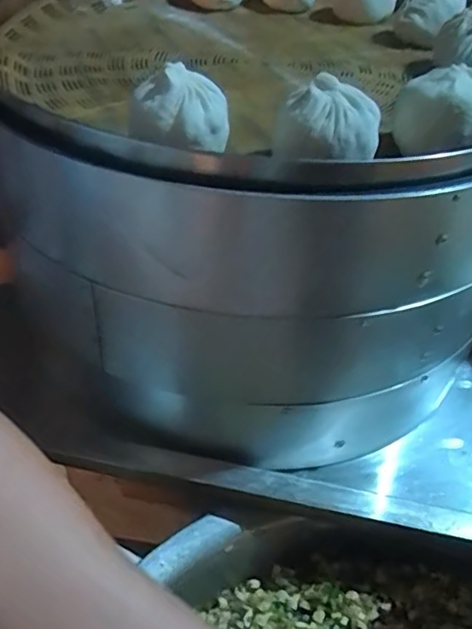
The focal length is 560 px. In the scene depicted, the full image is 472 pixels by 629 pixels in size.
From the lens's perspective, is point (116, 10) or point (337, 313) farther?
point (116, 10)

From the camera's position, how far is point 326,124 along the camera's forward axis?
31.1cm

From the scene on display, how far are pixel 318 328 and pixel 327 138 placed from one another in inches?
4.85

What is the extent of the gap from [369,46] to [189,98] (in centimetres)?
31.0

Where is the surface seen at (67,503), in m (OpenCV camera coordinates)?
(-0.096, 0.107, 0.323)

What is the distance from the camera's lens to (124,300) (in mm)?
372

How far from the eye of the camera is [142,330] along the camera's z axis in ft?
1.264

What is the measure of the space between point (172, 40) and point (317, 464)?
41.0 centimetres

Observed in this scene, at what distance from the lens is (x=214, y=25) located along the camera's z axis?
0.550m

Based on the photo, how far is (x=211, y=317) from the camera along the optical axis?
36.3 centimetres

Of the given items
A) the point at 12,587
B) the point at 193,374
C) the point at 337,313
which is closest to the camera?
the point at 12,587

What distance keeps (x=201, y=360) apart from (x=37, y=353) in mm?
222

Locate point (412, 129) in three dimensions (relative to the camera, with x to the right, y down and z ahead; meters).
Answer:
(0.122, -0.128, 0.380)

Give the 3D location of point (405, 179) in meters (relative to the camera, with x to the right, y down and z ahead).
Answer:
(0.094, -0.075, 0.307)

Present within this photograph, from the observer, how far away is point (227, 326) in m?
0.366

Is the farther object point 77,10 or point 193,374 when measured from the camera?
point 77,10

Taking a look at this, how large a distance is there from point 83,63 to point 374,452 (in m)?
0.424

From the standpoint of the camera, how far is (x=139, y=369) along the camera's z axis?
41.5 centimetres

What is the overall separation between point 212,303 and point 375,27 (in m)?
0.406

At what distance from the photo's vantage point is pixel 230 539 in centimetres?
45.8

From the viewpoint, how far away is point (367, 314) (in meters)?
0.364

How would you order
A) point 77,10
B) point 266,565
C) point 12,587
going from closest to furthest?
1. point 12,587
2. point 266,565
3. point 77,10

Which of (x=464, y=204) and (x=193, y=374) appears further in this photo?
(x=193, y=374)
